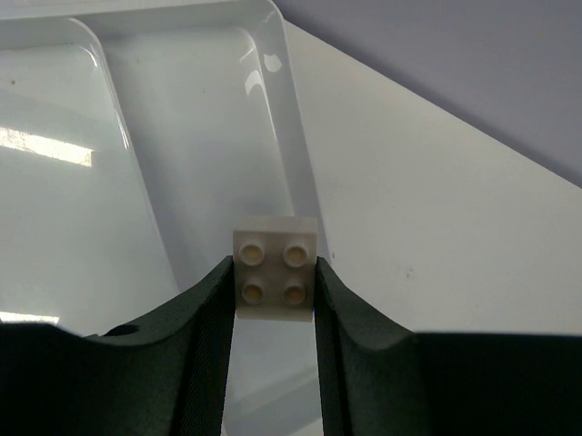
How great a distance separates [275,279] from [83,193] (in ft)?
0.433

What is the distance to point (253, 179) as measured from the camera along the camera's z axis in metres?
0.235

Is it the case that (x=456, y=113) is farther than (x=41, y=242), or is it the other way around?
(x=456, y=113)

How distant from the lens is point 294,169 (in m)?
0.236

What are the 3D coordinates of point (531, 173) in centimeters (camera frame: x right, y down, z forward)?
(24.6, -4.7, 35.8)

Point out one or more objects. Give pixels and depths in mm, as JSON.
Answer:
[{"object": "white four-stud lego", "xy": [275, 268], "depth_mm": 136}, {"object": "white tray", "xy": [293, 145], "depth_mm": 230}]

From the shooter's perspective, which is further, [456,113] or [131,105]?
[456,113]

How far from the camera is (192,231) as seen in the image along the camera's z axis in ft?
0.732

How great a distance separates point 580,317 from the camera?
43.0cm

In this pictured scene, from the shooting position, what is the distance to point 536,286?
1.267 ft

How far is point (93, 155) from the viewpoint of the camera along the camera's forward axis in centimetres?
19.8

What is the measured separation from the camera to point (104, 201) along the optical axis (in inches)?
7.96

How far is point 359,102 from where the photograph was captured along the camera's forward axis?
265mm

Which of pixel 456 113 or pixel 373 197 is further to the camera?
pixel 456 113

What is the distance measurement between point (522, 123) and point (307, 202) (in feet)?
0.721

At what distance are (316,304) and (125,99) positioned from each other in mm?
160

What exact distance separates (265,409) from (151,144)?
0.660 feet

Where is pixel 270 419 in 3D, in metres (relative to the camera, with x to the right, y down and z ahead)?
(-0.014, 0.142, 0.252)
